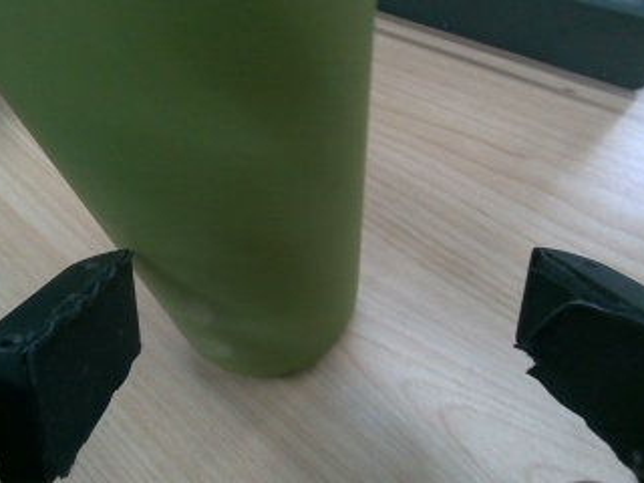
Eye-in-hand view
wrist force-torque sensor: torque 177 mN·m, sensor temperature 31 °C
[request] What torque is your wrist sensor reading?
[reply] 177 mN·m
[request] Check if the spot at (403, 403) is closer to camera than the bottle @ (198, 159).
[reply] No
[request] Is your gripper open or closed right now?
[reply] It's open.
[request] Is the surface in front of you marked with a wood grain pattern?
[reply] Yes, it is.
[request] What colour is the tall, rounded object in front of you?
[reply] The tall, rounded object is green.
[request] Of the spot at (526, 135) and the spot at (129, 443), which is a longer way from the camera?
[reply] The spot at (526, 135)
